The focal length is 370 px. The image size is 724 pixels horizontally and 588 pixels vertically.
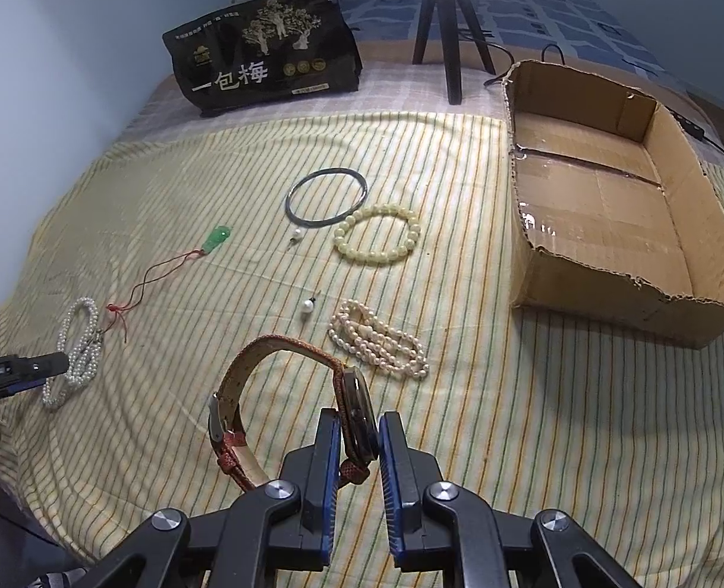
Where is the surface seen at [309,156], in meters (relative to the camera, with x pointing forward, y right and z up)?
(0.340, -0.051, 0.136)

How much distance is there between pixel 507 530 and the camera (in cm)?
6.2

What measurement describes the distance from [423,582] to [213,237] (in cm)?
30.2

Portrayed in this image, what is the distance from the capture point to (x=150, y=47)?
0.50 m

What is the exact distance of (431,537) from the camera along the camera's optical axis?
0.201ft

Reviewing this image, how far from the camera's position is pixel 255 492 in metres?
0.07

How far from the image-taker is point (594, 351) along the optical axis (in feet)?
0.65

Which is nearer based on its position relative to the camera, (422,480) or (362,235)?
(422,480)

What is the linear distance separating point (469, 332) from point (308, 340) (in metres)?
0.10

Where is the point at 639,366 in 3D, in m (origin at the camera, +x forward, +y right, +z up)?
(0.184, 0.181, -0.043)

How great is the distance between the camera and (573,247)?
23.0cm

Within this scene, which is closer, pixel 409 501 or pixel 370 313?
pixel 409 501

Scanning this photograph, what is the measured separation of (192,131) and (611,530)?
590 millimetres

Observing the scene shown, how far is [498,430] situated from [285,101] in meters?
0.44

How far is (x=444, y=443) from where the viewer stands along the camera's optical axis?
7.35 inches

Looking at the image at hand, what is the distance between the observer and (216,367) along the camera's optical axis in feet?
0.77

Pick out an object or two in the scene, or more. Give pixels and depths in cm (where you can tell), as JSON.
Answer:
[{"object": "dark bangle", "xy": [327, 199]}, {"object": "pale bead bracelet", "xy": [378, 235]}, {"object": "small pearl bracelet", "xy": [378, 348]}, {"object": "cardboard box", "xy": [619, 196], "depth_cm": 25.3}, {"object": "bed", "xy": [619, 475], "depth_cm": 15.3}, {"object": "watch", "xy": [351, 416], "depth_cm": 10.7}]
